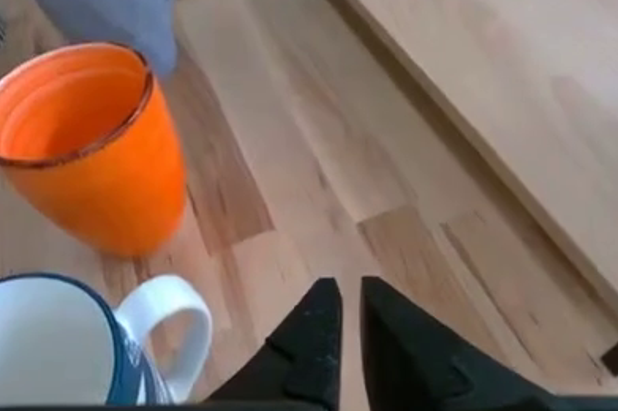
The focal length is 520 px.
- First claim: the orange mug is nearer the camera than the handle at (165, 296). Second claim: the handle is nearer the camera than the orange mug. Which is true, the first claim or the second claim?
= the second claim
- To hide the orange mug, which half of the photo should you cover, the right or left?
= left
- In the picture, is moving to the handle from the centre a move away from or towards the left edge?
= towards
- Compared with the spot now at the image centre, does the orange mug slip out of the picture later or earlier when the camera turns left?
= later
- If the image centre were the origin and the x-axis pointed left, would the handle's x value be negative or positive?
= positive
